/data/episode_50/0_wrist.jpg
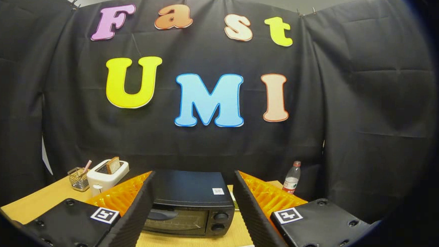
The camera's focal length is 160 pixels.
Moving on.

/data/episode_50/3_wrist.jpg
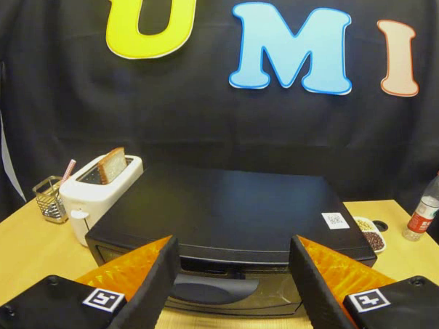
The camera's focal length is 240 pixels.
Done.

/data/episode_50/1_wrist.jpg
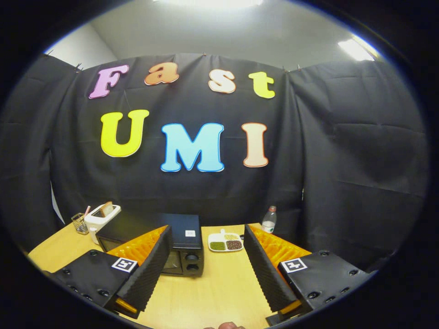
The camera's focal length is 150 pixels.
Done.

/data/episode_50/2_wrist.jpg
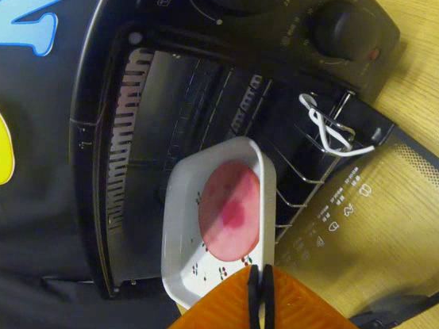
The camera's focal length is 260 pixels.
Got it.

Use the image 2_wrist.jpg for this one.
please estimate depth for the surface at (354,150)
12.5 centimeters.
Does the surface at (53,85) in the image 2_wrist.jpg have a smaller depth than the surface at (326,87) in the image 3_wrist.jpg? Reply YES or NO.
YES.
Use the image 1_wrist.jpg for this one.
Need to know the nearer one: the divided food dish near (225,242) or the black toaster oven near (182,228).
The black toaster oven.
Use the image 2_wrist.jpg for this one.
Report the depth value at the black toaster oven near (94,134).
11.3 centimeters.
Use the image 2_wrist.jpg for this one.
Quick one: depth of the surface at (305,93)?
14.5 centimeters.
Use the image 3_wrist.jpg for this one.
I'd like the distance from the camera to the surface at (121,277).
9.4 centimeters.
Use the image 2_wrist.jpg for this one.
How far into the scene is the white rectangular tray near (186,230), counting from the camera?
23.8 centimeters.
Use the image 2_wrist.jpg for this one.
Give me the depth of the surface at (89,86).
9.5 centimeters.
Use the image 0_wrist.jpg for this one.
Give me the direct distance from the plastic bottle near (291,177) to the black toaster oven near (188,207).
46.5 centimeters.
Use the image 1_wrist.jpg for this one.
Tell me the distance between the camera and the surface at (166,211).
84.2 centimeters.
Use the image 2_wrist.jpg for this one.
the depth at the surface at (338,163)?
15.0 centimeters.
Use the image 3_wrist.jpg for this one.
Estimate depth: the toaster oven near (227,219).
28.6 centimeters.
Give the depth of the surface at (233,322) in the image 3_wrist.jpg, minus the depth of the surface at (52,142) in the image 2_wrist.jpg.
-30.6 centimeters.
